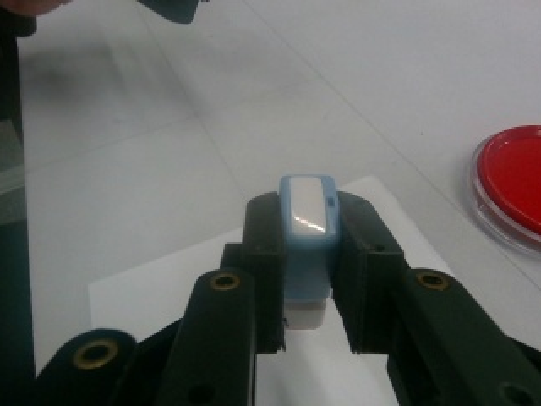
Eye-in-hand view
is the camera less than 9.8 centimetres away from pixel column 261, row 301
Yes

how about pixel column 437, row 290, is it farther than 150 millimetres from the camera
No

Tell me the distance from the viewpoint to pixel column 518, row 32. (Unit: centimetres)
About 28.4 centimetres from the camera.

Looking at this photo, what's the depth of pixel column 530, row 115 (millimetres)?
Approximately 223 millimetres.

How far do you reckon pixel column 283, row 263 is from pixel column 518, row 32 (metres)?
Close to 0.317 metres.

